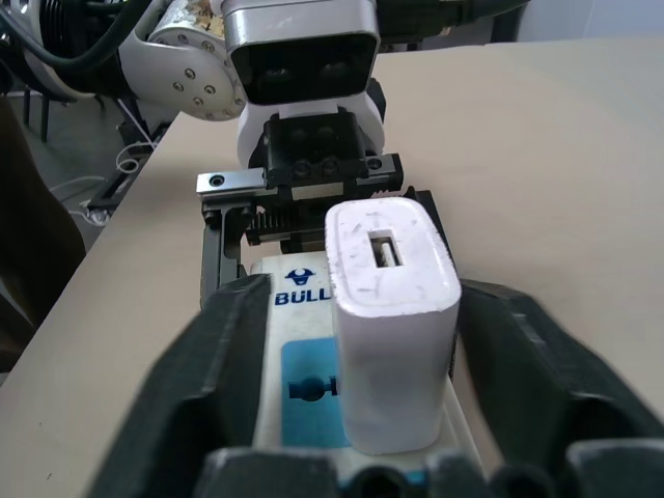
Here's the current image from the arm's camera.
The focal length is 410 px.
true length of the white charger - 6 centimetres
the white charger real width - 2 centimetres
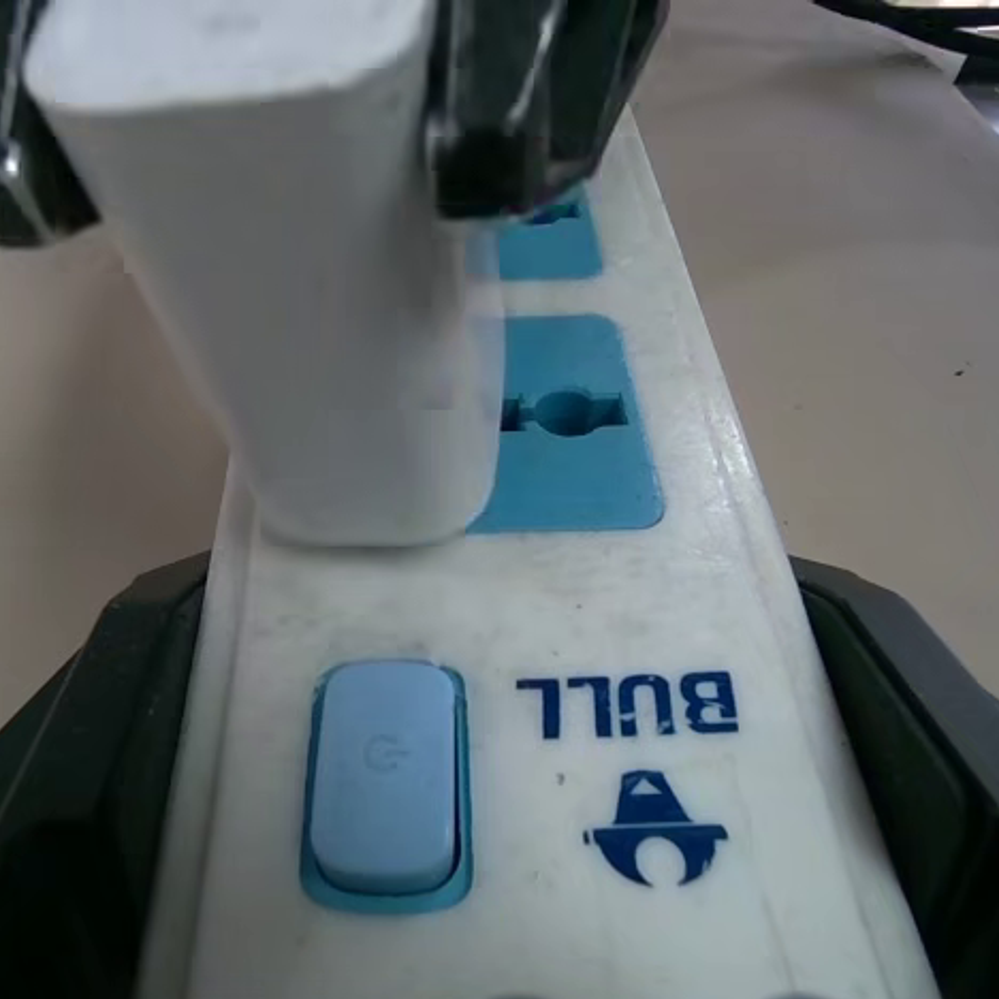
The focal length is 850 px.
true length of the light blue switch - 2 centimetres
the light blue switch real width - 1 centimetre
